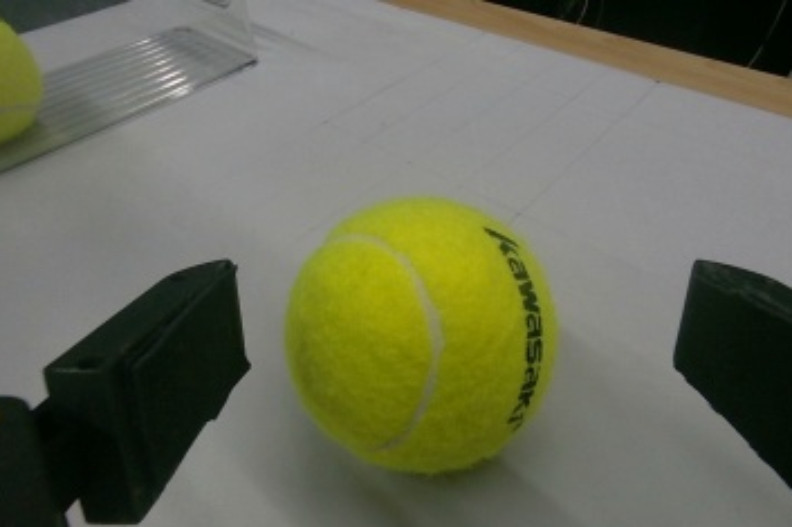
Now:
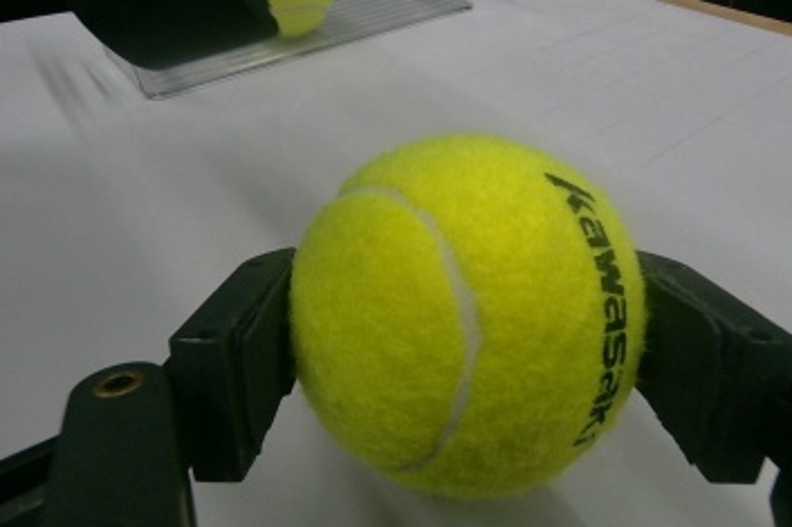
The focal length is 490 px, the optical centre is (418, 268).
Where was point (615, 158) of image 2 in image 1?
hidden
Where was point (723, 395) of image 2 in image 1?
on the gripper
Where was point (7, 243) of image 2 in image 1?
out of view
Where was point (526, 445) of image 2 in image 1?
on the gripper
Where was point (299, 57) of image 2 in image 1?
[10, 171]
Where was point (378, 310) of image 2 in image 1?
moved
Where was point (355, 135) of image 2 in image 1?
[36, 316]
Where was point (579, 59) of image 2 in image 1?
[371, 131]
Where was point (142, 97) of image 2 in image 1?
out of view
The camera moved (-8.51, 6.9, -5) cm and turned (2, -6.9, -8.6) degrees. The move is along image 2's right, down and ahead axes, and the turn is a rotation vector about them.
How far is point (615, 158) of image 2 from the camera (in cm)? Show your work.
Same point in image 1: hidden, so can't triangulate
Depth by eye ≈ 22.3 cm
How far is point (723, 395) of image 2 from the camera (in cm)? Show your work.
Same point in image 1: it moves with the camera, so can't triangulate
Depth by eye ≈ 6.5 cm
